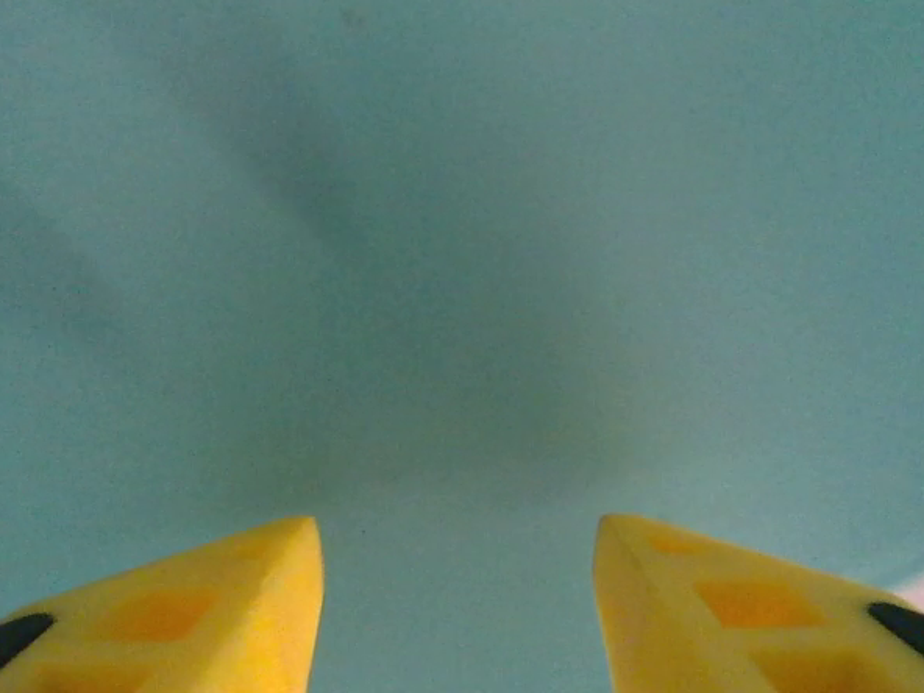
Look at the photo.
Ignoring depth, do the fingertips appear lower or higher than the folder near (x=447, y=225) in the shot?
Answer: lower
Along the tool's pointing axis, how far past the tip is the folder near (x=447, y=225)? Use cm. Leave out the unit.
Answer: 2.6
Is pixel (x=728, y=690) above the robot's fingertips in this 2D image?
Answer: no
